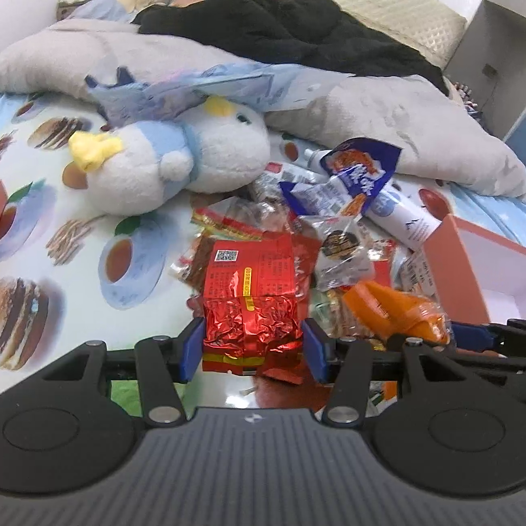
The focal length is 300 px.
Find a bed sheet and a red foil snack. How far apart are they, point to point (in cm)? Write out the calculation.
Bed sheet: pixel (153, 311), depth ≈ 27.3 cm
Red foil snack: pixel (249, 289), depth ≈ 16.5 cm
Gap across the image ≈ 10.0 cm
Depth gap = 27.3 - 16.5 = 10.8 cm
Straight-line distance = √(gap across the image² + depth gap²) = √(10.0² + 10.8²) = 14.7 cm
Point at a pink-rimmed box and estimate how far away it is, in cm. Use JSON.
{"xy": [472, 285], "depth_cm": 24.7}
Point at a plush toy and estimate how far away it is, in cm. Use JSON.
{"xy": [215, 147], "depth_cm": 30.8}
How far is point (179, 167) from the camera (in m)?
0.278
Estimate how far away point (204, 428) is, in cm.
5.6
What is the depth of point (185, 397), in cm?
23.4
